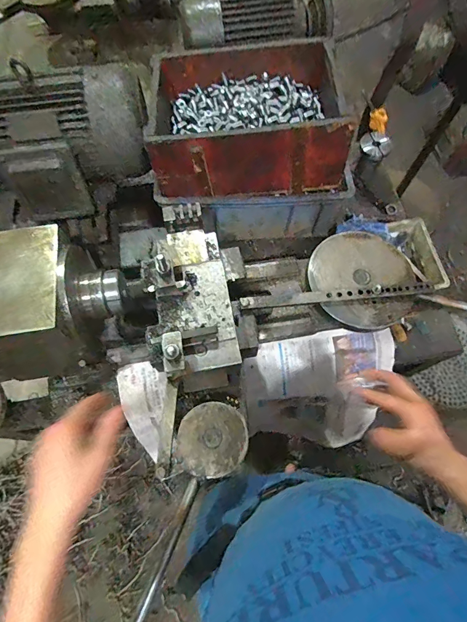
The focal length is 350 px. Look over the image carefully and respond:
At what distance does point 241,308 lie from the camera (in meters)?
0.597

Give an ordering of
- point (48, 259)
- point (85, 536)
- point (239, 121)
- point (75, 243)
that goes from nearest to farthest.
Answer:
point (48, 259)
point (239, 121)
point (75, 243)
point (85, 536)

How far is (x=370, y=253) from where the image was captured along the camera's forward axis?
654mm

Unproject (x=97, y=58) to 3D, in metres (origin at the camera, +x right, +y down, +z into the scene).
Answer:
(-0.434, -0.808, 1.132)

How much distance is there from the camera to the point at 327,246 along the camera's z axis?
0.657 m

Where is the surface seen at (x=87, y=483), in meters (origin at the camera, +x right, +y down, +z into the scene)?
(-0.136, 0.162, 0.330)

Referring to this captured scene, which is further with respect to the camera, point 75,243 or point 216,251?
point 75,243

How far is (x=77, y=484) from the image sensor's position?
1.065 ft

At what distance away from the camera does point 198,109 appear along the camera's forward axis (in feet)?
2.326

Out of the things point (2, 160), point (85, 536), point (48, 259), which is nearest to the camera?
point (48, 259)

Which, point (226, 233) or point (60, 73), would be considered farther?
point (226, 233)

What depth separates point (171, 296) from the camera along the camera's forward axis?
550 mm

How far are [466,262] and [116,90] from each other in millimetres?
1787

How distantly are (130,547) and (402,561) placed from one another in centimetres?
124.6

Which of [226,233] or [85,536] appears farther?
[85,536]

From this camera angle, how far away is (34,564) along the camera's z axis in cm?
29.0

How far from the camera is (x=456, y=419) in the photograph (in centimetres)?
138.3

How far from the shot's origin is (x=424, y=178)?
1.817 meters

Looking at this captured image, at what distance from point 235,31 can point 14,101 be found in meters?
0.512

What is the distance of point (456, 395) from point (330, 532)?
4.573ft

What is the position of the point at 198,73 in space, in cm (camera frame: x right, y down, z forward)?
(-7.0, -47.5, 71.1)

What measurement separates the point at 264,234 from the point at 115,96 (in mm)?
387

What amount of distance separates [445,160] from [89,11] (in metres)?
1.681
